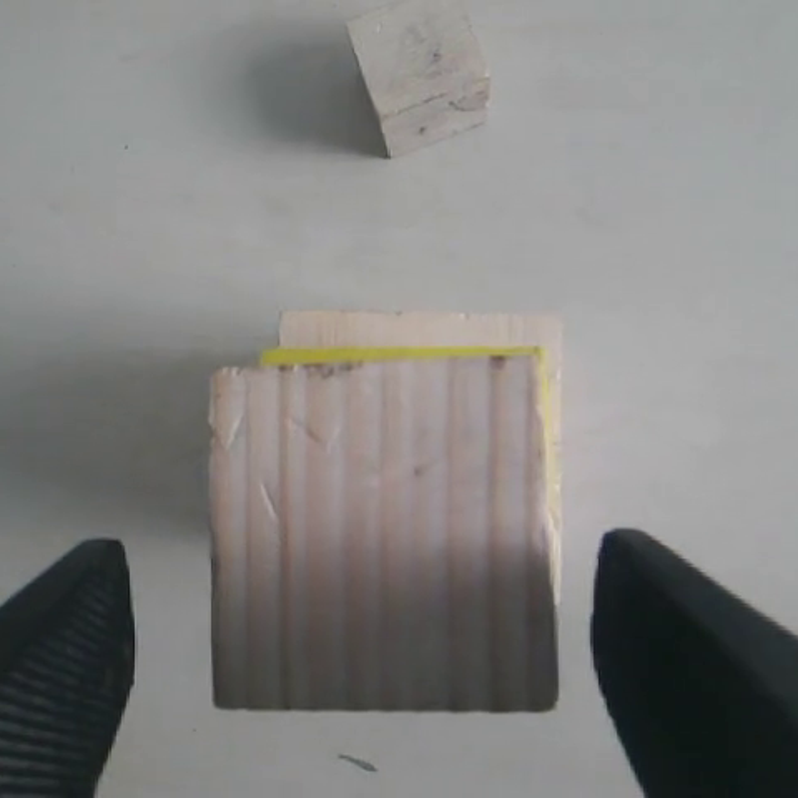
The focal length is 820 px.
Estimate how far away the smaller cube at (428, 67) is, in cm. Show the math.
True size ≈ 3.8 cm
Opposite edges: (368, 88), (479, 51)
Apparent size = √((479 - 368)² + (88 - 51)²) = 117 px
Depth = focal length × true size / apparent size = 820 × 3.8 / 117 = 26.6 cm
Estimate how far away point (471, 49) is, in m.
0.27
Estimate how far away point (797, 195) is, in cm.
29.3
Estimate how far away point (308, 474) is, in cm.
11.0
